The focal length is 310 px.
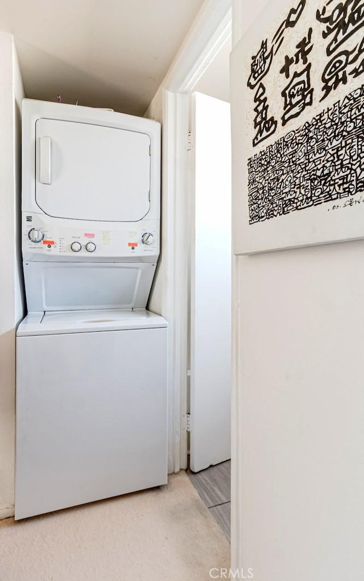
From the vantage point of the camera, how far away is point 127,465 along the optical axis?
1667mm

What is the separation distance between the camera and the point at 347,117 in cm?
60

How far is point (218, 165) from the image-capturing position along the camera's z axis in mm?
1931

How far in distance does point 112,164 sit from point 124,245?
1.54ft

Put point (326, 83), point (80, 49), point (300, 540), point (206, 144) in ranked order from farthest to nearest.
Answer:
point (206, 144), point (80, 49), point (300, 540), point (326, 83)

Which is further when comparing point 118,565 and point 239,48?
point 118,565

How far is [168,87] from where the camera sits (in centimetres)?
179

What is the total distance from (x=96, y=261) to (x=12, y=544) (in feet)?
4.60

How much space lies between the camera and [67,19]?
1384mm

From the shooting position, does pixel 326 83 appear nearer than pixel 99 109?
Yes

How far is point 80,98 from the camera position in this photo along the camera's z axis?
2053 mm

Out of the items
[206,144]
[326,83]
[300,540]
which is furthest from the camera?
[206,144]

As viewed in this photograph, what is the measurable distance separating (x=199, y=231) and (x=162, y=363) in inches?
32.1

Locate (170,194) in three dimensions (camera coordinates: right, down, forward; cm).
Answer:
(-7, -58, 189)

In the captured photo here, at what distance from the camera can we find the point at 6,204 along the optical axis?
152 centimetres

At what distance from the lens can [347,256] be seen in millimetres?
643

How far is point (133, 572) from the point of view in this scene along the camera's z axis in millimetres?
1250

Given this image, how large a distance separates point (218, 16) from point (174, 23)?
24 cm

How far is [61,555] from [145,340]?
989 mm

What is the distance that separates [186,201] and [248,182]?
1.02m

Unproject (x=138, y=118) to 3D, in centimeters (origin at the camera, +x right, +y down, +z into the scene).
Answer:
(-26, -102, 184)

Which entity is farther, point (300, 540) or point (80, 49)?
point (80, 49)

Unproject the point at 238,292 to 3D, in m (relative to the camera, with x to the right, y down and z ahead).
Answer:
(0.19, 0.01, 1.06)
